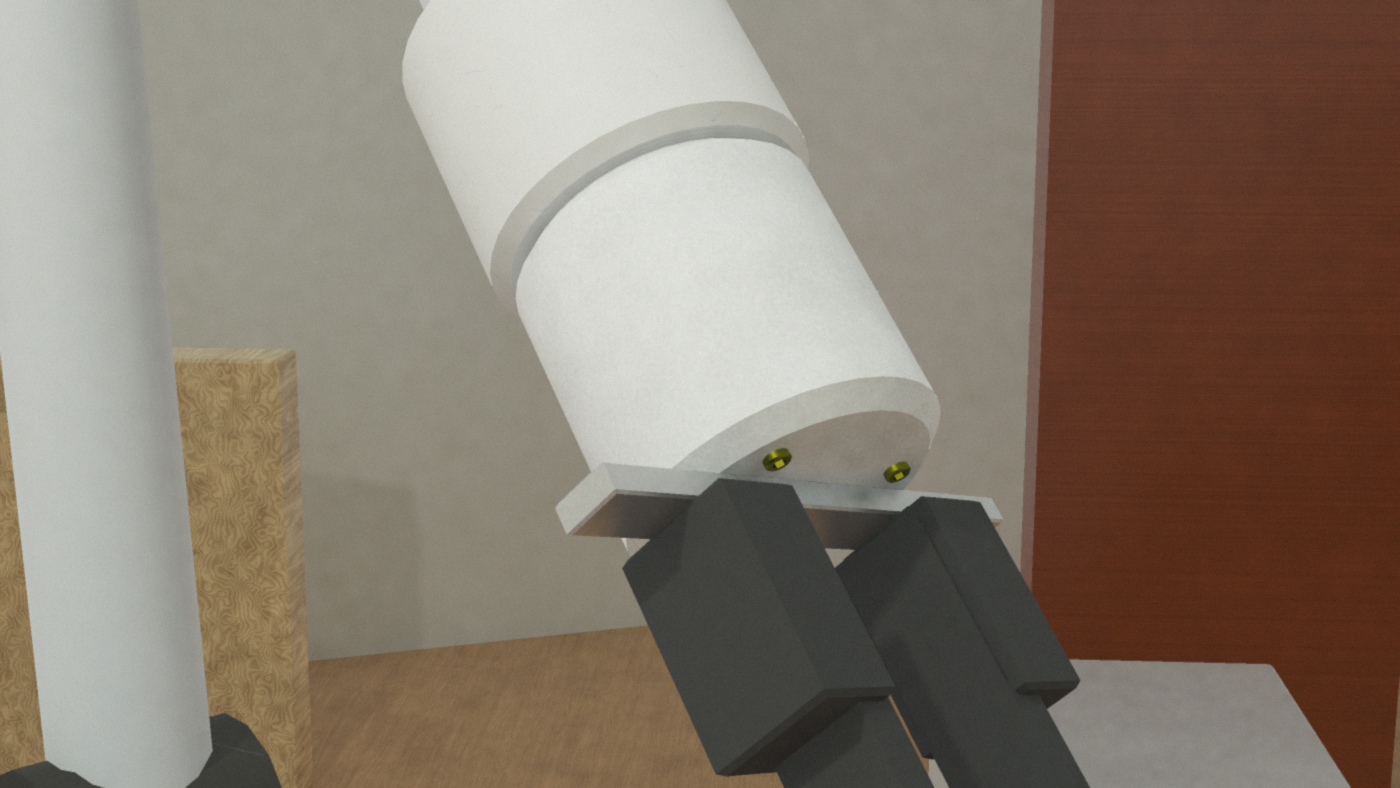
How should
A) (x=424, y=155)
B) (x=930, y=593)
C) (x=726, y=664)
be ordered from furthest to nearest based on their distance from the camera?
(x=424, y=155)
(x=930, y=593)
(x=726, y=664)

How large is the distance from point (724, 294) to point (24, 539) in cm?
27.6

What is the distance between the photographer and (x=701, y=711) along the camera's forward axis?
12.27 inches

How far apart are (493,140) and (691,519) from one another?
8.8 centimetres

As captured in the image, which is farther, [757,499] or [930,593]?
[930,593]

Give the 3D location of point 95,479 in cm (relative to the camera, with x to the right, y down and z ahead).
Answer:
(-15.9, 2.2, 52.1)

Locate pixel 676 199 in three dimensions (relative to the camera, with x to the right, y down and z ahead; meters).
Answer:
(-0.004, -0.034, 0.345)

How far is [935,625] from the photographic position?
349 mm

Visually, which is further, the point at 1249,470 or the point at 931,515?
the point at 1249,470

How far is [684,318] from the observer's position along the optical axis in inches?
13.18

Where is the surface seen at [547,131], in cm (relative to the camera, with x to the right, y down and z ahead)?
(-2.7, -4.7, 35.5)

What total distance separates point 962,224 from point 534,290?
10.010 feet

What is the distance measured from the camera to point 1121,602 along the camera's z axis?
253.7 centimetres

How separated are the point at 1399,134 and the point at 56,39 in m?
2.153

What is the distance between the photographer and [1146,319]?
2.460 meters

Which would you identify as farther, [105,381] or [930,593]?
[105,381]

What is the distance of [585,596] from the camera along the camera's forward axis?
10.731ft

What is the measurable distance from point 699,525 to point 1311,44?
7.331 ft

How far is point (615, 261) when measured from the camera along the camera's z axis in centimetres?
34.4

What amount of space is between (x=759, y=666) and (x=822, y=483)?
0.051 m

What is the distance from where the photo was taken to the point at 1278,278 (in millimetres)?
2439

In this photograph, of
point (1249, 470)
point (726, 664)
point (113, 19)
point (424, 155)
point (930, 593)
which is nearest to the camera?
point (726, 664)

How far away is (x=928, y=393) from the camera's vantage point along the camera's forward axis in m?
0.345
